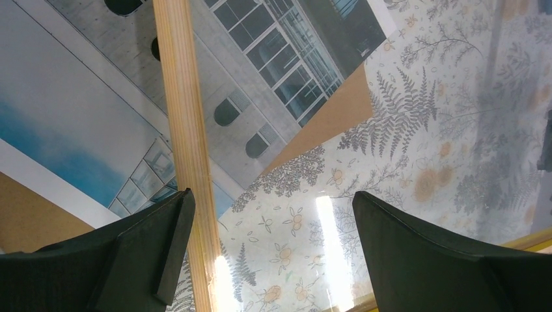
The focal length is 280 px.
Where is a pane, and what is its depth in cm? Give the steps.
Location: (271, 45)
Opposite edges: (252, 62), (281, 34)
Apparent span = √((281 - 252)² + (62 - 34)²) = 40 px
Actual span ≈ 3.3 cm
Distance from the camera = focal length · actual span / apparent span = 280 · 3.3 / 40 = 23.1 cm
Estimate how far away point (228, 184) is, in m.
0.225
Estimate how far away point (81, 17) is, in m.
0.160
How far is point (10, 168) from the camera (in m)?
0.159
